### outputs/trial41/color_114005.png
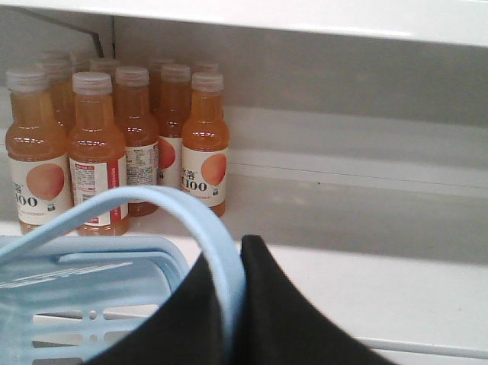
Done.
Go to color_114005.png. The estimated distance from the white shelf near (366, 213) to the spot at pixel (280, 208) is 5.4 inches.
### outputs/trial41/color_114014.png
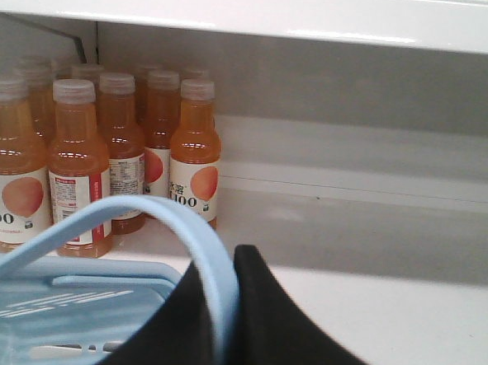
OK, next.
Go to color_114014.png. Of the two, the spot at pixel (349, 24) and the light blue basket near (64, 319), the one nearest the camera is the spot at pixel (349, 24).
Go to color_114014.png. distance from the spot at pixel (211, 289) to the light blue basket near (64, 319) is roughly 12.0 inches
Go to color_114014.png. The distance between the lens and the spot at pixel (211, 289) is 3.6 inches.
